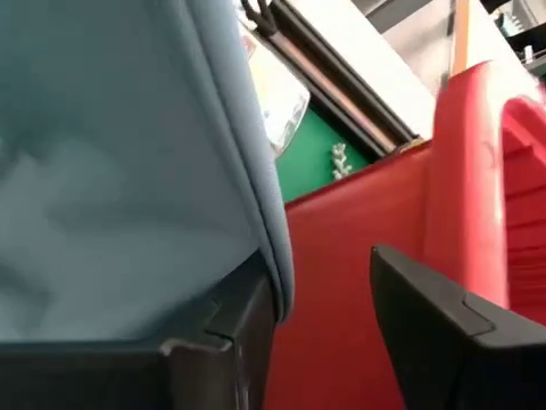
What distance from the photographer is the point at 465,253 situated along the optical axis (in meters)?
0.097

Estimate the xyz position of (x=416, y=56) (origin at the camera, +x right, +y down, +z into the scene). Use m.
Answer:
(0.999, -1.029, 2.536)

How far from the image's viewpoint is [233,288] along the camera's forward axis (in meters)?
0.076

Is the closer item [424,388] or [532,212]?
[424,388]

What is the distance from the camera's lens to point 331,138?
0.392 meters

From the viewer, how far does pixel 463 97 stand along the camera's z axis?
0.416 feet

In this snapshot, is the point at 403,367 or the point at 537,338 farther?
the point at 403,367

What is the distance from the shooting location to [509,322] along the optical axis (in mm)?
61

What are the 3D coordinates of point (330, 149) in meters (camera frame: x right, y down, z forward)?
(0.060, -0.057, 0.386)

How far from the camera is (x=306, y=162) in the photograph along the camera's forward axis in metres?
0.360

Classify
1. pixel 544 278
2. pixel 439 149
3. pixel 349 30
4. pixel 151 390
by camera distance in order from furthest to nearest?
pixel 349 30, pixel 544 278, pixel 439 149, pixel 151 390

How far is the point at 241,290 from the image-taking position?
75 millimetres

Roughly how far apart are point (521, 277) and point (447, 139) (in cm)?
22.9

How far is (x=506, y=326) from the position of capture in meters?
0.060

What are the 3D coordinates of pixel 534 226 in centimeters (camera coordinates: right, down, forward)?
(16.2, 1.3, 22.3)

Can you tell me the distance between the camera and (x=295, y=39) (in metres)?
0.374

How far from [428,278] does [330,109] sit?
319mm

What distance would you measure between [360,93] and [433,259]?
346mm

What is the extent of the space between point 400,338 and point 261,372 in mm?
34

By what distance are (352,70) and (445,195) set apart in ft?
1.096

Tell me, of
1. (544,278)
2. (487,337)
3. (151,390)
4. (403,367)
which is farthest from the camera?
(544,278)

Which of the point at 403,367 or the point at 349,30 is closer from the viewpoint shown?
the point at 403,367

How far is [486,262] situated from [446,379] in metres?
0.043
